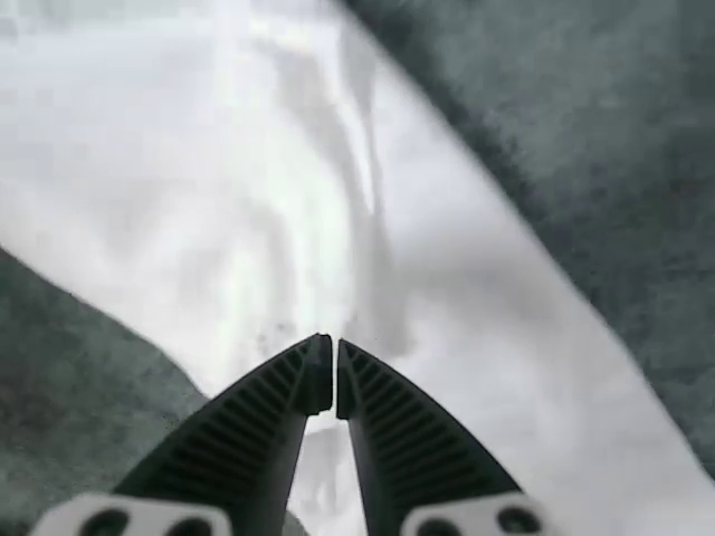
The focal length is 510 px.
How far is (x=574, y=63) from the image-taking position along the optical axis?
133 mm

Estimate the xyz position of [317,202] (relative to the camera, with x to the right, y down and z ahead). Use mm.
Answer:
(-11, -19, 155)

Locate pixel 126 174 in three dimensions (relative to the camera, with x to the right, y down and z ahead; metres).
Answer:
(-0.069, -0.027, 0.154)

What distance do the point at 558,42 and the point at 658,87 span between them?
31 millimetres

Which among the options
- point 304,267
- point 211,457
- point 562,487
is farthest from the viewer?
point 562,487

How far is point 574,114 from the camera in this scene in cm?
14.0

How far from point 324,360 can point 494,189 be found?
0.07 metres

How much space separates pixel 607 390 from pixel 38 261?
204 mm

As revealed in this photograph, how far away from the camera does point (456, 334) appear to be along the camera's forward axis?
177 mm

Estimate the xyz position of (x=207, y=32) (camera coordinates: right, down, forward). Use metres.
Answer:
(-0.038, -0.061, 0.134)

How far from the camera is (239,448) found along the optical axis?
0.09 meters

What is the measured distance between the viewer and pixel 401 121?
0.468ft

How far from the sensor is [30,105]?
146mm

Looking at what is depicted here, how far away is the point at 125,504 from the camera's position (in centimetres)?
7.1

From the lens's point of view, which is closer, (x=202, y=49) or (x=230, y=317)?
(x=202, y=49)

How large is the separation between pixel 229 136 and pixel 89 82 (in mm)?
41

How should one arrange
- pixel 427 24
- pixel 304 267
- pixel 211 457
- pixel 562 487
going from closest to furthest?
pixel 211 457
pixel 427 24
pixel 304 267
pixel 562 487

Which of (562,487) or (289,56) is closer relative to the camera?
(289,56)

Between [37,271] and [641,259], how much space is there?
19.8cm

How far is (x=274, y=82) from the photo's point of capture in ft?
0.46

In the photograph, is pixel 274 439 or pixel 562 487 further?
pixel 562 487

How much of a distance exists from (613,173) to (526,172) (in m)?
0.03

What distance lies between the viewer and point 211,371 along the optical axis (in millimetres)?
190
